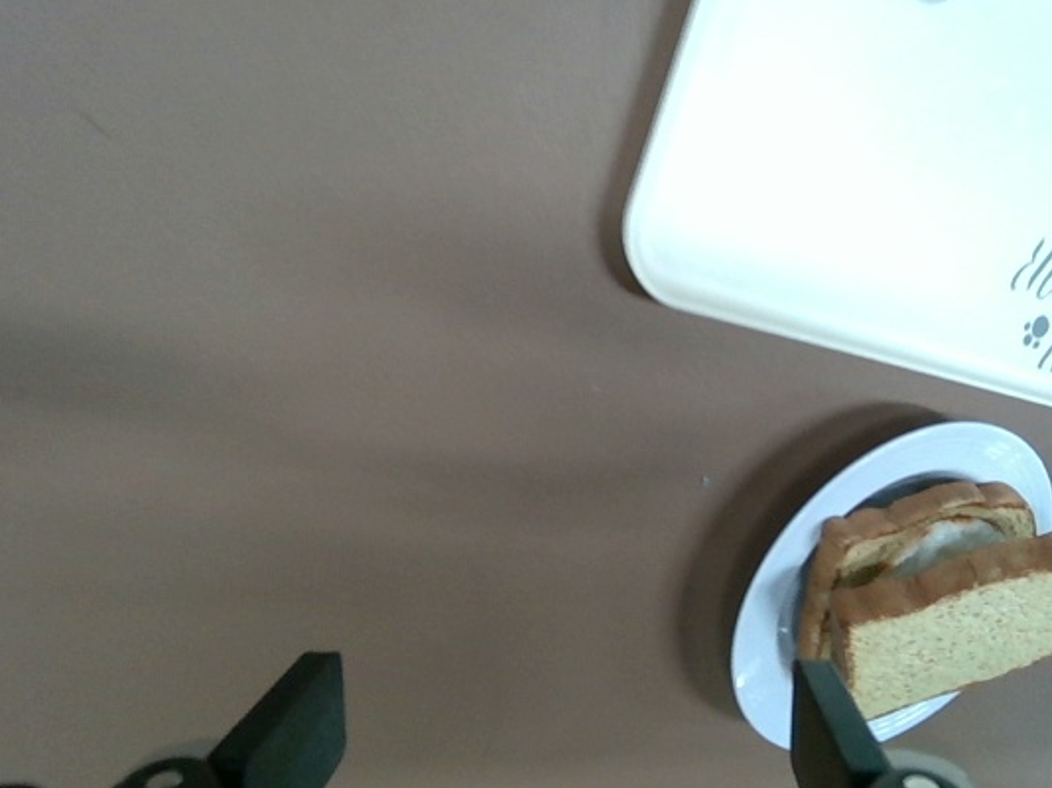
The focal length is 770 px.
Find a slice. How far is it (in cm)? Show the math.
Location: (946, 521)
Edge pixels: (804, 602), (1002, 484)
Apparent size = √((1002 − 804)² + (602 − 484)²) = 230 px
Real size ≈ 12.7 cm
Depth = focal length × real size / apparent size = 770 × 12.7 / 230 = 42.5 cm
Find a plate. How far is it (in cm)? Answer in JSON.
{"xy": [946, 452], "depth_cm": 39.6}
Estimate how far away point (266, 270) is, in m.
0.272
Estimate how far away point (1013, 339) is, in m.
0.425
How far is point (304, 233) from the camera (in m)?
0.272
